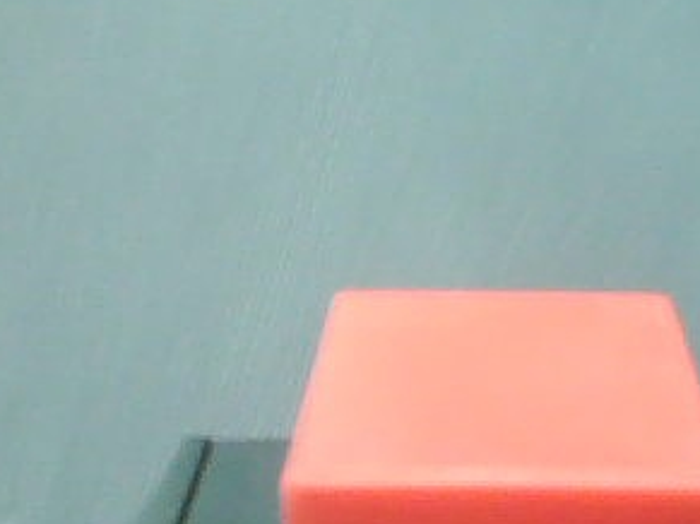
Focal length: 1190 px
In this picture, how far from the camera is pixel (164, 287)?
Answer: approximately 0.322 metres
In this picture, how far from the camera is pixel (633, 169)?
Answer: approximately 0.324 metres
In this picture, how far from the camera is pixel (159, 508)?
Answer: approximately 0.106 metres
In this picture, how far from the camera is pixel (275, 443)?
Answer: approximately 0.114 metres
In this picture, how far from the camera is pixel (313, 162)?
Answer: approximately 0.341 metres
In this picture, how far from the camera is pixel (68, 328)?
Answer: approximately 0.318 metres
